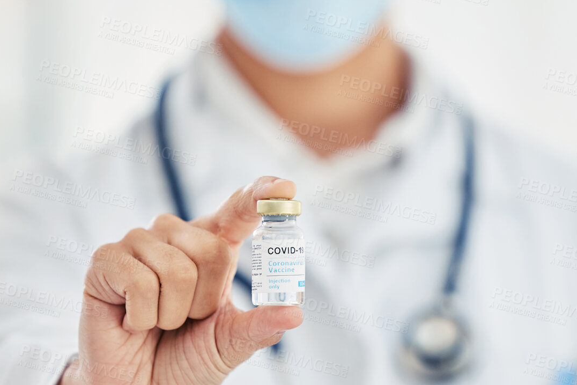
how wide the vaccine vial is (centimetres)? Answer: 2.6 cm
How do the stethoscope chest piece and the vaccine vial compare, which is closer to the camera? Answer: the vaccine vial
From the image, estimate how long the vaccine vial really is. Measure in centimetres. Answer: 5.3 cm
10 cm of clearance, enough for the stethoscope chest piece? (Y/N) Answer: Y
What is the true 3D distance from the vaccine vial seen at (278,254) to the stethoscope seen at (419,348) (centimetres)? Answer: 19.2 cm
